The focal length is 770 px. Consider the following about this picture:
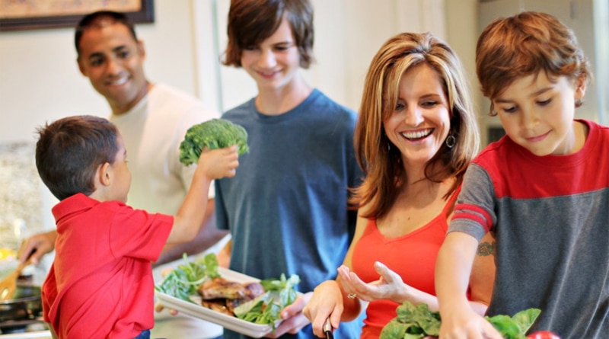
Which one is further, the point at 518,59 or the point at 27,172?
the point at 27,172

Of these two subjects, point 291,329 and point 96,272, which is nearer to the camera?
point 96,272

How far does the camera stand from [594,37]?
2393mm

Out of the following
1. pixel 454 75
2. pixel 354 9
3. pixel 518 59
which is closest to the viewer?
pixel 518 59

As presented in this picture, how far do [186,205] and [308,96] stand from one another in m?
0.47

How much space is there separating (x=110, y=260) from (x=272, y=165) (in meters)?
0.54

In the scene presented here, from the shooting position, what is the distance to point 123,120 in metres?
2.36

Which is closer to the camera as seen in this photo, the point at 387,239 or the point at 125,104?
the point at 387,239

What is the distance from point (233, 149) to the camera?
1.77 m

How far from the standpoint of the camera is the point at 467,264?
3.92 feet

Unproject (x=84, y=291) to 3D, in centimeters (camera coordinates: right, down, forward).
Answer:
(-44, 24, 154)

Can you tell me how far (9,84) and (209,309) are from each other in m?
1.77

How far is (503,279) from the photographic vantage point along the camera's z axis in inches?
50.9

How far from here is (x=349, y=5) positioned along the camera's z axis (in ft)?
9.86

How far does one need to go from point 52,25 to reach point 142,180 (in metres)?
1.19

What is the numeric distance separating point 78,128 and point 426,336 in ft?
2.80

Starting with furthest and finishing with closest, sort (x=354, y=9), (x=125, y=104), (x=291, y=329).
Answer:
(x=354, y=9) > (x=125, y=104) > (x=291, y=329)

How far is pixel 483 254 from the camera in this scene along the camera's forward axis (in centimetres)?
137

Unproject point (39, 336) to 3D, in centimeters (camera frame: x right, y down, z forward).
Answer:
(-73, 46, 211)

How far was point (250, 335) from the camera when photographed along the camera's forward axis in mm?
1813

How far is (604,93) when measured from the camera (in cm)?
242

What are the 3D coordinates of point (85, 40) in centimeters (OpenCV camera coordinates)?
(-69, -40, 241)

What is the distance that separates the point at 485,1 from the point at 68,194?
172 centimetres
